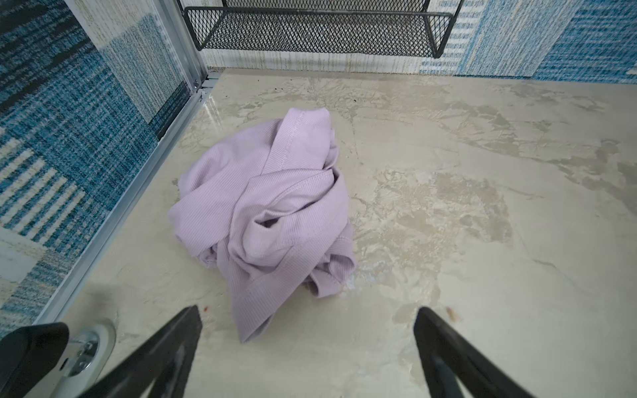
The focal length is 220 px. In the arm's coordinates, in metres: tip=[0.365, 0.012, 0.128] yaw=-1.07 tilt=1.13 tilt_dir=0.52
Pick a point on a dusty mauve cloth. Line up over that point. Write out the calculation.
Dusty mauve cloth: pixel (257, 216)
Where the gripper would land: (309, 350)
Offset right in the picture ≈ -0.036 m
Offset up in the picture ≈ 0.073 m
Picture right, in the arm's axes = (cos(yaw), sin(yaw)) = (cos(-1.07), sin(-1.07)) = (0.480, -0.877)
Picture up, in the arm's axes = (-sin(yaw), cos(yaw)) = (0.877, 0.480)
Move = offset right · picture right + offset up · picture up = -0.036 · (0.480, -0.877) + 0.073 · (0.877, 0.480) = (0.047, 0.067) m
Goal = tip + move = (0.365, 0.012) + (0.047, 0.067) = (0.412, 0.079) m
Length of the move = √(0.047² + 0.067²) = 0.082 m
Lined up already (within 0.02 m)? 0.082 ≥ 0.02, so no
